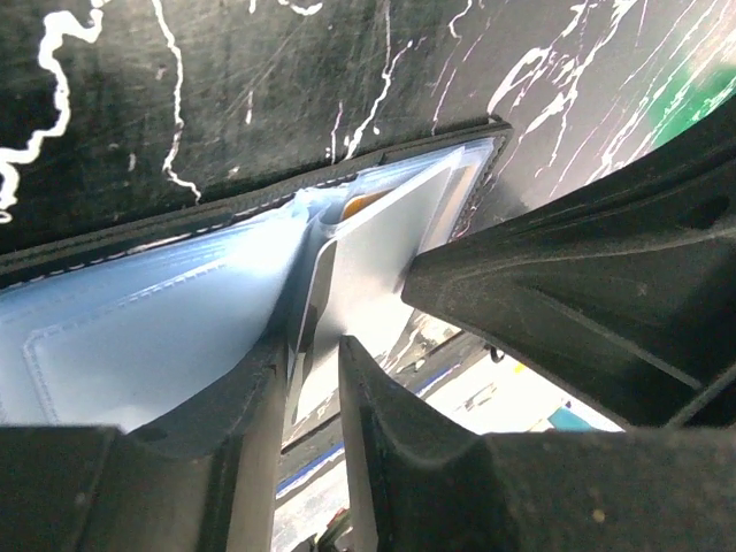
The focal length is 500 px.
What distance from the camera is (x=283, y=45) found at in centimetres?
7.7

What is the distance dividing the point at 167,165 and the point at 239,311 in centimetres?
4.2

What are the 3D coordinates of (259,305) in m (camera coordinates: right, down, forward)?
(-0.026, 0.007, 0.115)

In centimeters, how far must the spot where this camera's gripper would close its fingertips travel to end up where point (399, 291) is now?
3.4

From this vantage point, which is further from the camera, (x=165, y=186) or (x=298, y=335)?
(x=298, y=335)

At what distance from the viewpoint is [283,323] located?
0.129 m

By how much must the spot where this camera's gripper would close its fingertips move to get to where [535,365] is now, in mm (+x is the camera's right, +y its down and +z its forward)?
(66, 7, 2)

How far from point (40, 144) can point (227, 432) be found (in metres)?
0.048

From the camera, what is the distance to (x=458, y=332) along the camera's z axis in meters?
0.360

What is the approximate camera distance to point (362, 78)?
0.096 m

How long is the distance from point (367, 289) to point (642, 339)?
0.235 feet

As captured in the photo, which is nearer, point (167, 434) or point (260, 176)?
point (167, 434)

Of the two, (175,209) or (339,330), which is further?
(339,330)

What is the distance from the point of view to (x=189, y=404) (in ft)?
0.282

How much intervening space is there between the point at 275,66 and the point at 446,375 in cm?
41.5

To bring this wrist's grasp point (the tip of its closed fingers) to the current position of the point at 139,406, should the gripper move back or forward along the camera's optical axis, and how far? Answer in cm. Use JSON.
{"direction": "back", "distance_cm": 4.5}

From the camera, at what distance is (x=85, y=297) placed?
0.252 ft

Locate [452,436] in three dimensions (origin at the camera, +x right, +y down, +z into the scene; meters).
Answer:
(0.012, 0.024, 0.074)

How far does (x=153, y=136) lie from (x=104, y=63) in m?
0.014

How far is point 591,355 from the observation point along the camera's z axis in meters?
0.148

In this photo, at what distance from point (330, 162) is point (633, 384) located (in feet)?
0.344

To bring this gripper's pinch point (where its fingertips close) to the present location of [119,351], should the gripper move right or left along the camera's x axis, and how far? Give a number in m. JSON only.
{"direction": "left", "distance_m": 0.029}

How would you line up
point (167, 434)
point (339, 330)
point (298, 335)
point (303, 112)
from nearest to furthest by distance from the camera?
1. point (167, 434)
2. point (303, 112)
3. point (298, 335)
4. point (339, 330)

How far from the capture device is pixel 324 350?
0.490 feet

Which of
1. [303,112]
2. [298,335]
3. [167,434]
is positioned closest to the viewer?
[167,434]

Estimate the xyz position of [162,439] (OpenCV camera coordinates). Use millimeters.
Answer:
(-30, 24, 68)

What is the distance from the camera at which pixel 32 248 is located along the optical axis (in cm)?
7.1
